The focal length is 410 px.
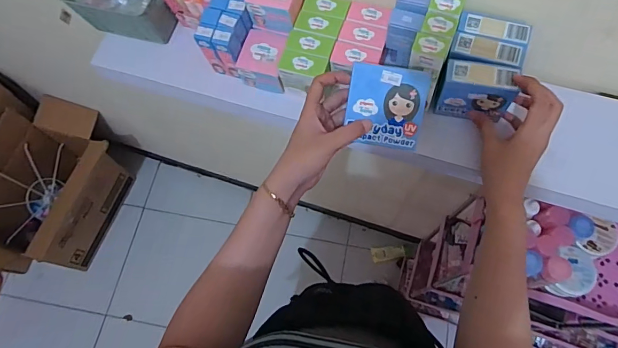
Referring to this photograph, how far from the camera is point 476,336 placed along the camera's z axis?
44.4 centimetres

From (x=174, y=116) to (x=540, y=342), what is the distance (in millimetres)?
1479

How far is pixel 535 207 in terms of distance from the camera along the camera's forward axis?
623mm

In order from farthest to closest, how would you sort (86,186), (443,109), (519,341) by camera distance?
(86,186)
(443,109)
(519,341)

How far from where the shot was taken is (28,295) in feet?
4.567

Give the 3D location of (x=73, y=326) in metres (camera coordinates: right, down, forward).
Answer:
(-0.781, 0.509, 1.407)

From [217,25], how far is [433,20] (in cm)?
26.5

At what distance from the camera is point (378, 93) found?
43.9cm

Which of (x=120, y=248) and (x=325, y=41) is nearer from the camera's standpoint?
(x=325, y=41)

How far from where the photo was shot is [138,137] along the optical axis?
147.7 centimetres

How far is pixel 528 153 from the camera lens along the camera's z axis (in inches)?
17.64

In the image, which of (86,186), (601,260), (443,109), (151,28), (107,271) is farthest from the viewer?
(107,271)

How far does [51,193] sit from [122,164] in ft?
0.786

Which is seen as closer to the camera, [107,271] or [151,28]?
[151,28]

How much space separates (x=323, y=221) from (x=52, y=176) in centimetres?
91.1

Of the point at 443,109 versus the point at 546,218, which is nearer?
the point at 443,109

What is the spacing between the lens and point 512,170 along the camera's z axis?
45.6 cm

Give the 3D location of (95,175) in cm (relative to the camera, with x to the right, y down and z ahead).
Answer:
(-66.2, 0.4, 131.8)

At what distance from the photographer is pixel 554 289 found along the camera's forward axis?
0.637 metres

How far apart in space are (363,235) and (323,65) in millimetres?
1066

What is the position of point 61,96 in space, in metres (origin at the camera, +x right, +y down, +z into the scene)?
(-0.783, -0.245, 1.346)

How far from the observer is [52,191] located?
136.5cm

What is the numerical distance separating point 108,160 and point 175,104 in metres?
0.304
